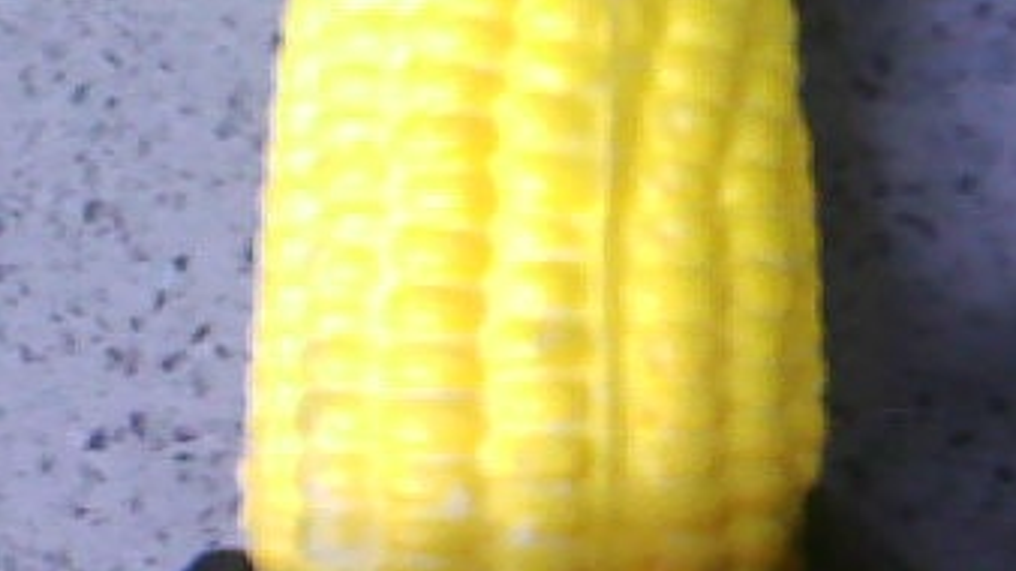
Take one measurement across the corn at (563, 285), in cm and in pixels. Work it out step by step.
Actual size ≈ 4.2 cm
Edges: (261, 293), (817, 279)
Size in the image = √((817 - 261)² + (293 - 279)²) = 556 px
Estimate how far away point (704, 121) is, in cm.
10.5
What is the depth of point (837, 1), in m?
0.146
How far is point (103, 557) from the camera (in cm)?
16.9
